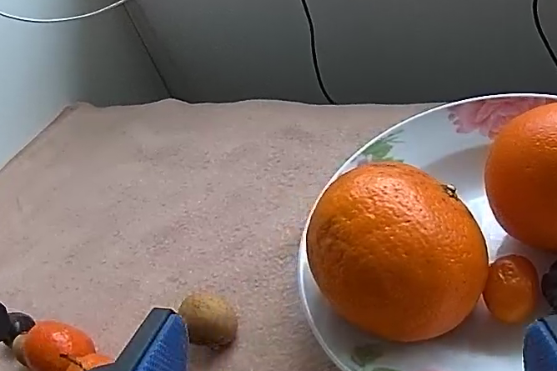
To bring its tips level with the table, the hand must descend 3.2 inches.
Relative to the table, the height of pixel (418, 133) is 1.1 inches.
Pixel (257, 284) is 0.0 inches above the table.
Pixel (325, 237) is 2.6 inches above the table.
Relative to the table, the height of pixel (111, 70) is 0.0 inches.
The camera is 7.5 inches above the table.
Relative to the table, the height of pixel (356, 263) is 2.5 inches.
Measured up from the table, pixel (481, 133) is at 0.8 inches.
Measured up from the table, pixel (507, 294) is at 0.8 inches.
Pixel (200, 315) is 0.8 inches above the table.
